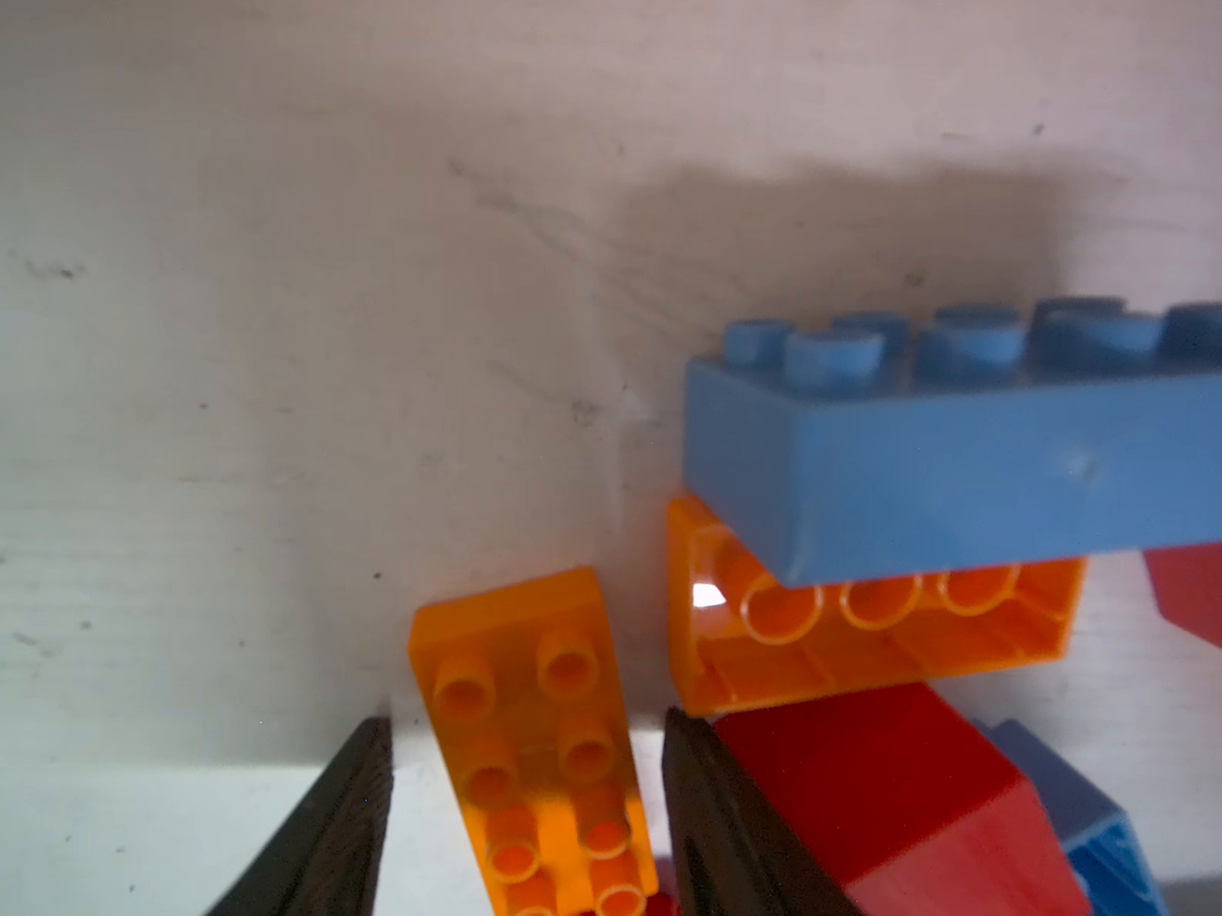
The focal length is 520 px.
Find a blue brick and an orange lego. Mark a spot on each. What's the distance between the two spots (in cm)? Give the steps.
Blue brick: at (988, 441), depth ≈ 5.4 cm
Orange lego: at (787, 653), depth ≈ 8.7 cm
Difference in the image plane ≈ 3.3 cm
Depth difference = 8.7 - 5.4 = 3.3 cm
Distance = √(difference in the image plane² + depth difference²) = √(3.3² + 3.3²) = 4.7 cm
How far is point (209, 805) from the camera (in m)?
0.097
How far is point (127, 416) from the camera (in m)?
0.076
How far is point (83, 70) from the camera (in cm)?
6.4
